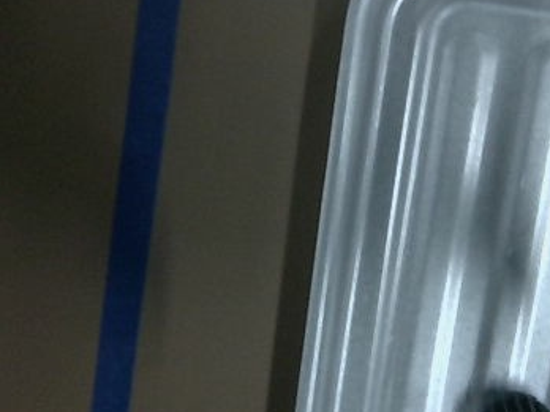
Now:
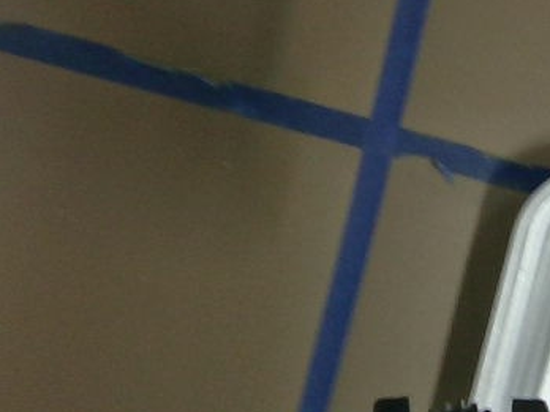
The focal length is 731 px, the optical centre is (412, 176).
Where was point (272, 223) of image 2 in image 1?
[43, 51]
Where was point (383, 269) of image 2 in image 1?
[196, 103]
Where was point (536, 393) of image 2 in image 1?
[428, 264]
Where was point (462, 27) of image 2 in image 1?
out of view
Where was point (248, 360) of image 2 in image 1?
[42, 242]
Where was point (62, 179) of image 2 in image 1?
out of view
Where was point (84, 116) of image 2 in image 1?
out of view
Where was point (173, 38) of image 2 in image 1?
out of view
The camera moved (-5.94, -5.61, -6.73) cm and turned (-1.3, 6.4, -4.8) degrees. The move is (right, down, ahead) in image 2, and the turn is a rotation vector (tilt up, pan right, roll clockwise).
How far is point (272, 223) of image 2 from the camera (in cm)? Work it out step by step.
Same point in image 1: (43, 51)
Lens distortion: small
Corrected for the turn = (43, 51) rotated by (1.3, -6.4, 4.8) degrees = (-54, -11)
Parallax in x = -54 - 272 = -326 px
Pixels from centre = -54 - 412 = -466 px
Depth = (focal length * move right - pixels from centre * move ahead) / parallax = (731 * (-5.94) - (-466) * (-6.73)) / (-326) = (-4342.14 - 3136.18) / (-326) = -7478.32 / (-326) = 22.9 cm
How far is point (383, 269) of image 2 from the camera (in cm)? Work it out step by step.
Same point in image 1: (196, 103)
Lens distortion: small
Corrected for the turn = (196, 103) rotated by (1.3, -6.4, 4.8) degrees = (111, 61)
Parallax in x = 111 - 383 = -272 px
Pixels from centre = 111 - 412 = -301 px
Depth = (focal length * move right - pixels from centre * move ahead) / parallax = (731 * (-5.94) - (-301) * (-6.73)) / (-272) = (-4342.14 - 2025.73) / (-272) = -6367.87 / (-272) = 23.4 cm
